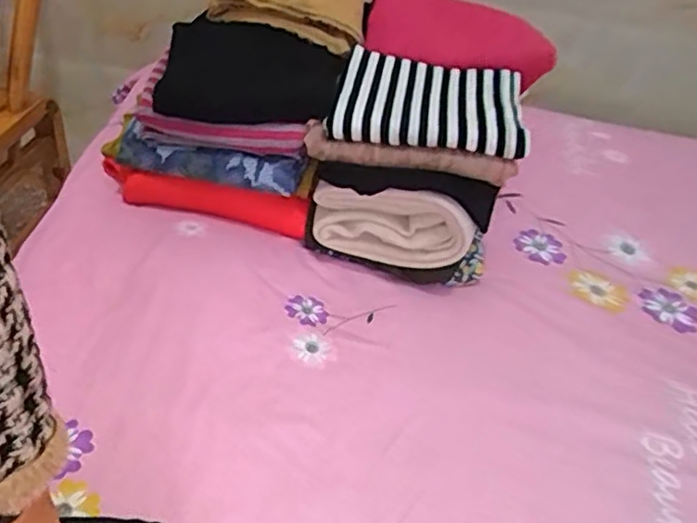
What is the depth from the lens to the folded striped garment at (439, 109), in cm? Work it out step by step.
Edge pixels: (324, 118), (530, 142)
Real size parallel to the image plane ≈ 23.3 cm
Size in pixels = √((530 - 324)² + (142 - 118)²) = 207 px
Focal length ≈ 650 px
Distance from the camera = focal length · real size / size in pixels = 650 · 23.3 / 207 = 73.2 cm
